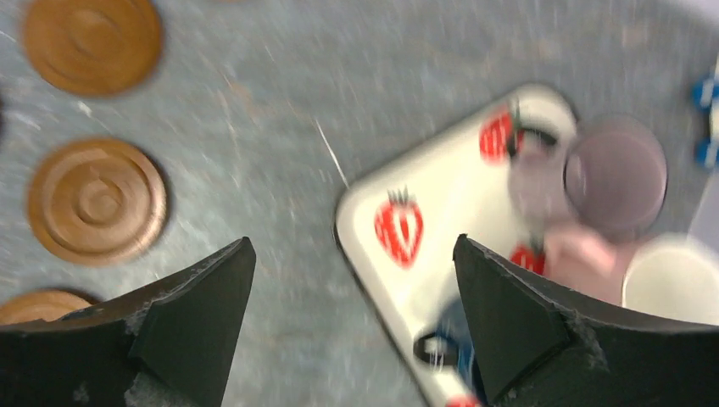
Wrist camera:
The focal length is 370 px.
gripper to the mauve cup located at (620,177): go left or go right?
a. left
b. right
b
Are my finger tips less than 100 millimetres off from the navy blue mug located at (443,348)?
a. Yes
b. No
b
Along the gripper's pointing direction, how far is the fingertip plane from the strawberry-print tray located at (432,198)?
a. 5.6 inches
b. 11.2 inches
a
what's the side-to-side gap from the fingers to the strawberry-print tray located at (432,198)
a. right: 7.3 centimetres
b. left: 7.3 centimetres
a
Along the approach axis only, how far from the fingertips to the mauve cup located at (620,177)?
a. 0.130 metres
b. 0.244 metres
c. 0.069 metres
a
